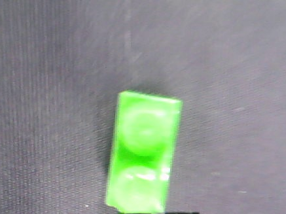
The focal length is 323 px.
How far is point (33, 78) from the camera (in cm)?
18.6
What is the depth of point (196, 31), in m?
0.182
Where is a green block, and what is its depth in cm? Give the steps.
Pixel: (143, 154)
Edges: (111, 149), (172, 158)
Span in the image = sqrt((172 - 111)^2 + (158 - 149)^2) = 62 px
Real span: about 3.0 cm
Depth = focal length * real span / span in the image = 323 * 3.0 / 62 = 15.6 cm
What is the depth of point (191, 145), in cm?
19.7
